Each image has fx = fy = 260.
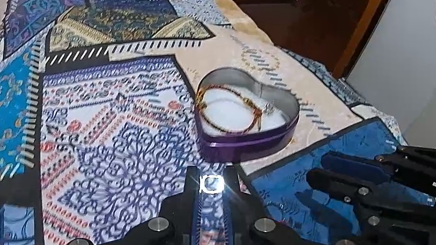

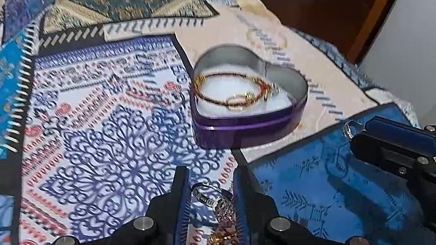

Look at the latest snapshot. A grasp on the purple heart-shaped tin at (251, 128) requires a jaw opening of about 9.3 centimeters.
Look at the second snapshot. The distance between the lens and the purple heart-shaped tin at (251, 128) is 18.9 centimeters.
